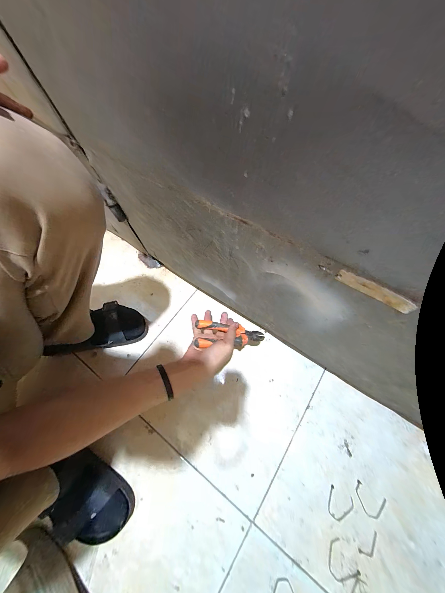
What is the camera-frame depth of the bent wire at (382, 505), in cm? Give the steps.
Edges: (355, 488), (384, 508)
Actual span across the view ≈ 6.9 cm
Apparent span = √((384 − 355)² + (508 − 488)²) = 35 px
Focal length ≈ 190 px
Distance = focal length × actual span ÷ apparent span = 190 × 6.9 ÷ 35 = 37.5 cm
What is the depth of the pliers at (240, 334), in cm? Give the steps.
Edges: (194, 338), (261, 341)
Actual span across the view ≈ 14.4 cm
Apparent span = √((261 − 194)² + (341 − 338)²) = 67 px
Distance = focal length × actual span ÷ apparent span = 190 × 14.4 ÷ 67 = 40.8 cm
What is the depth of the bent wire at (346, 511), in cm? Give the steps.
Edges: (334, 485), (334, 519)
Actual span across the view ≈ 6.7 cm
Apparent span = 519 − 485 = 34 px
Distance = focal length × actual span ÷ apparent span = 190 × 6.7 ÷ 34 = 37.4 cm
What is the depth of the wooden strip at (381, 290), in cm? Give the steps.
Edges: (338, 272), (414, 310)
Actual span across the view ≈ 8.6 cm
Apparent span = √((414 − 338)² + (310 − 272)²) = 85 px
Distance = focal length × actual span ÷ apparent span = 190 × 8.6 ÷ 85 = 19.2 cm
